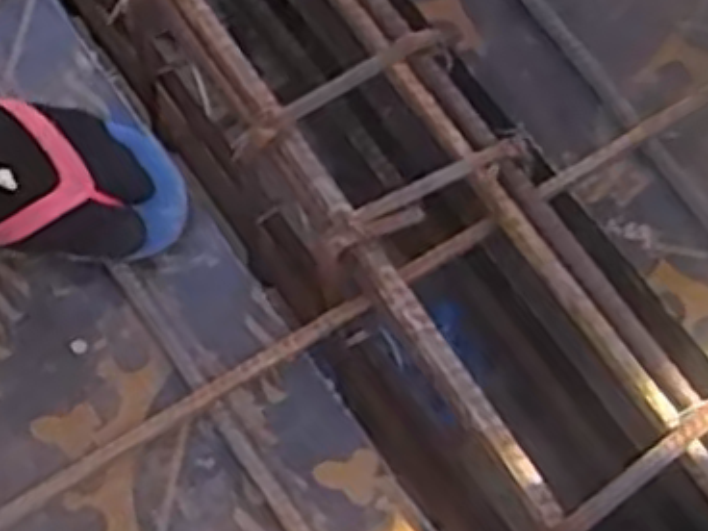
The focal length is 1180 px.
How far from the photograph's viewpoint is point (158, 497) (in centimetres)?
71.3

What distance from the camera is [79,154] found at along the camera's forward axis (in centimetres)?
74.6

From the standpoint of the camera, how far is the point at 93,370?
0.742 metres

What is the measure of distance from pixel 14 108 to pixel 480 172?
11.90 inches

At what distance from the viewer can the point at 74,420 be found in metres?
0.732

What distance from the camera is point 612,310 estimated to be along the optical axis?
0.708 metres

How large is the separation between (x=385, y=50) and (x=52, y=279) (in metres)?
0.264

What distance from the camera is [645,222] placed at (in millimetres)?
777

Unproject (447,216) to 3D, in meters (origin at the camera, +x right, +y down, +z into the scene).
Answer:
(0.073, -0.039, 0.920)

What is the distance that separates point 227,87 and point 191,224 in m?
0.093

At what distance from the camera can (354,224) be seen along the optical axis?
2.327 feet

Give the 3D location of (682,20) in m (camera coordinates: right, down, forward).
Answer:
(0.236, -0.177, 0.844)

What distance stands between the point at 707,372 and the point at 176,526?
340mm

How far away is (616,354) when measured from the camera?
2.324 ft

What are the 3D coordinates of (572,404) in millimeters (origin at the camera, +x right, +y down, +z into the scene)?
(163, 104, 888)

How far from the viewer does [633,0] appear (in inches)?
33.49
